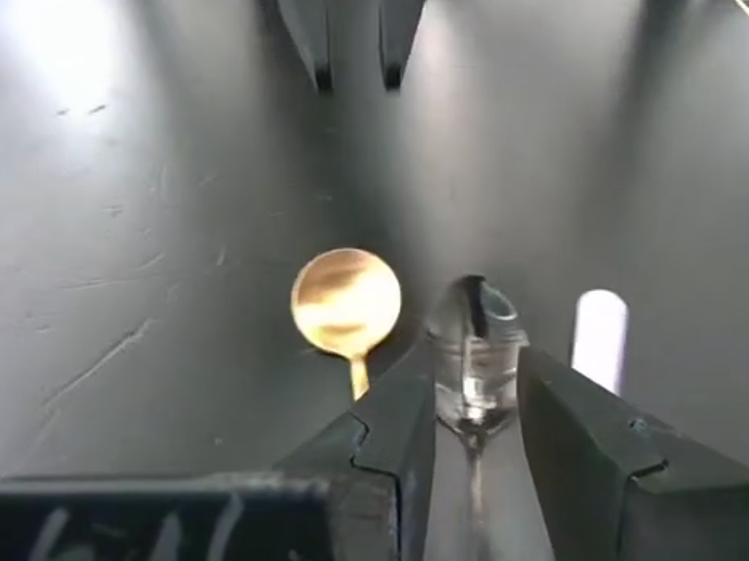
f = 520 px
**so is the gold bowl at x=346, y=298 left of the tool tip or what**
Yes.

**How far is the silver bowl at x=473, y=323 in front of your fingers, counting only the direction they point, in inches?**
About 2.0 in.

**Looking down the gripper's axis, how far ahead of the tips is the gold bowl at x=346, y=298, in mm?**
About 82 mm.

